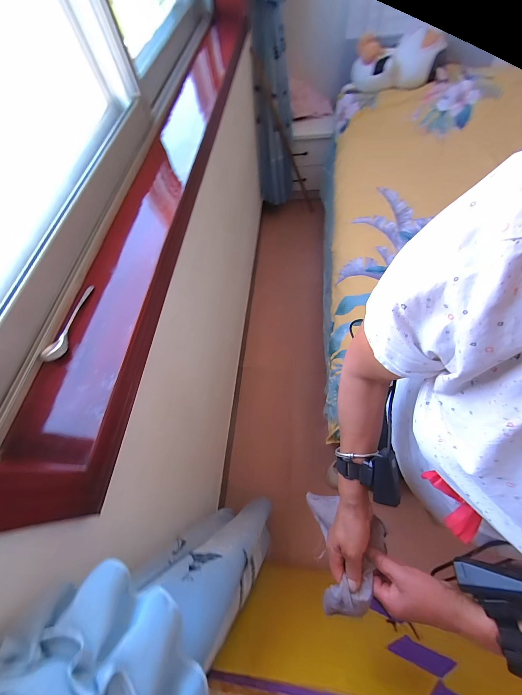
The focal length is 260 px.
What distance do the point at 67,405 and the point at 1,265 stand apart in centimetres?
89.5

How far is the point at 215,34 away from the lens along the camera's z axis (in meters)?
1.07

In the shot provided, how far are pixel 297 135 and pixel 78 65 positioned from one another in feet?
4.06

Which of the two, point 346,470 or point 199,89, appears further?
point 199,89

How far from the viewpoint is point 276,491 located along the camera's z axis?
135.1 centimetres

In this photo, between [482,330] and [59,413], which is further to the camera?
[59,413]

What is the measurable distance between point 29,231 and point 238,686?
4.295 ft

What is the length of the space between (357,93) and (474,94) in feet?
1.60

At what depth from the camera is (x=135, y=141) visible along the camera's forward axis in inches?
25.17

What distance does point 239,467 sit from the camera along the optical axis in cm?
137.7

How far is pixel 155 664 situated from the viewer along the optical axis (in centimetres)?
22.7

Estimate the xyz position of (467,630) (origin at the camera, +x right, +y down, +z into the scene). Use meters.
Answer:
(0.242, 0.330, 0.307)

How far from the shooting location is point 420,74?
1147 mm

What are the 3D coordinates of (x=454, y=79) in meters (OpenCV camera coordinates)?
(0.810, -1.124, 1.099)

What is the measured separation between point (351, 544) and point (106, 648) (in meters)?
0.31

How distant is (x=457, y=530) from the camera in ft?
1.02

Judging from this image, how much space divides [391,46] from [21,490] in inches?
67.88

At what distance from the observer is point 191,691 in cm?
24.0

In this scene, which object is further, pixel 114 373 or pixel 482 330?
pixel 114 373

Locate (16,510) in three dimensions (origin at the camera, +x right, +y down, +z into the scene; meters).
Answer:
(-0.236, 0.158, 0.254)

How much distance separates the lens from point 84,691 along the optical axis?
0.19 meters

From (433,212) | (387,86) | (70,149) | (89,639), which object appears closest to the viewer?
(89,639)

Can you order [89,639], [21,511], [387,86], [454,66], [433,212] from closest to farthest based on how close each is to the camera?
[89,639] → [21,511] → [454,66] → [387,86] → [433,212]
